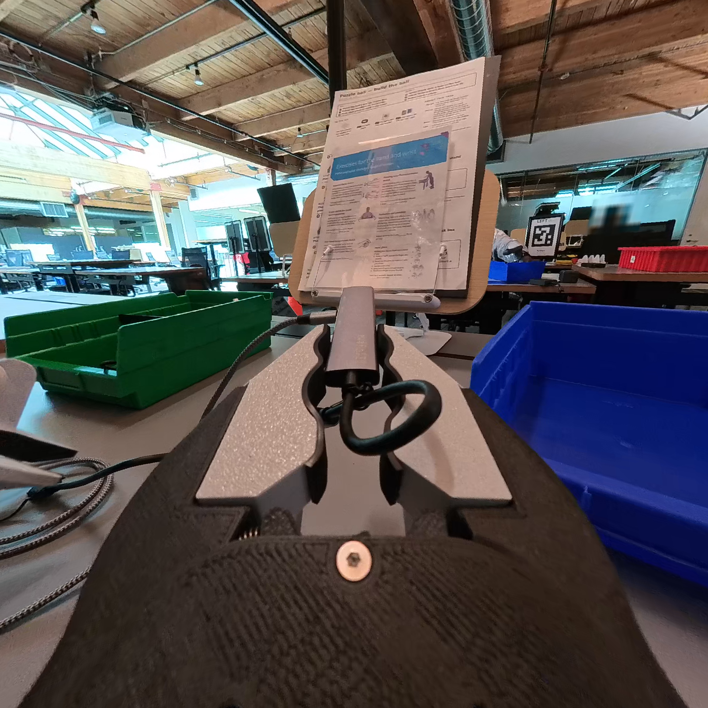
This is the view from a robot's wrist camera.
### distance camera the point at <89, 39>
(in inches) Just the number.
145.4

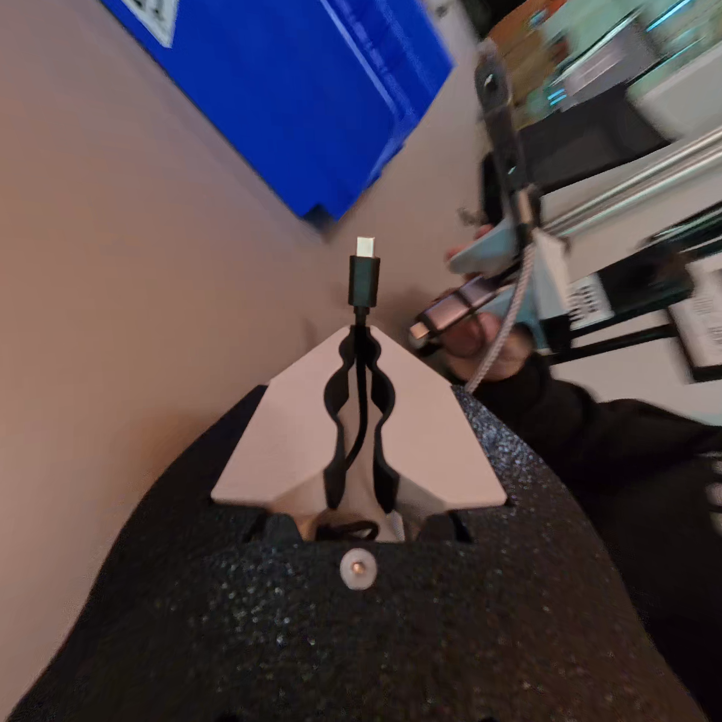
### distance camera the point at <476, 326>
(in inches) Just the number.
8.1

